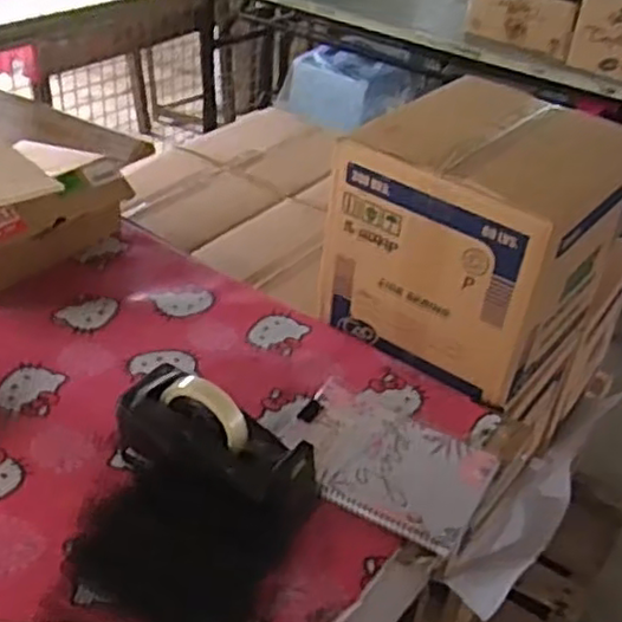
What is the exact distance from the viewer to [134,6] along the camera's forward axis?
2479 mm

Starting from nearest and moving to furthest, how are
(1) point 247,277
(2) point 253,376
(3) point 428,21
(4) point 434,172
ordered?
(4) point 434,172, (2) point 253,376, (1) point 247,277, (3) point 428,21

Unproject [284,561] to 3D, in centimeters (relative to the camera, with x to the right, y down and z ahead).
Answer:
(-2.5, 23.8, 73.2)

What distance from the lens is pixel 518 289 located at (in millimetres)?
836

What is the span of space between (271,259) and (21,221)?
0.368 meters

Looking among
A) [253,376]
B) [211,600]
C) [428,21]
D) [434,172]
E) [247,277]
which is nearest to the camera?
[211,600]

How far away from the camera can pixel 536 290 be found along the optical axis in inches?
33.06

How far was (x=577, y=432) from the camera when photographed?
51.41 inches

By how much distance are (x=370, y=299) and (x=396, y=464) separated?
0.230 metres

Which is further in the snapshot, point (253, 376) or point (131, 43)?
point (131, 43)

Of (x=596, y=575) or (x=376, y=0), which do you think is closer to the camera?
(x=596, y=575)

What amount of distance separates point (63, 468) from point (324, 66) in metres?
1.895

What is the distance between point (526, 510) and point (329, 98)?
158.7 centimetres

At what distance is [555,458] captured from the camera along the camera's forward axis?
1.279 m

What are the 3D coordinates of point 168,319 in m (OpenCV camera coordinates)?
(-0.185, 0.012, 1.019)

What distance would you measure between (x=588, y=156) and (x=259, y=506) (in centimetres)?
53.3

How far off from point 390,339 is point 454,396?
0.110 meters

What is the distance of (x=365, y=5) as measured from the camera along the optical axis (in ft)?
8.283

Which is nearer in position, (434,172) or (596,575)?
(434,172)

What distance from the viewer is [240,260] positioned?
3.971 ft

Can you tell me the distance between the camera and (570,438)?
129.2cm

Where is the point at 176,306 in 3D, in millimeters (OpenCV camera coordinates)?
(-178, -5, 1043)

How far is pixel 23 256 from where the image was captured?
1.012m
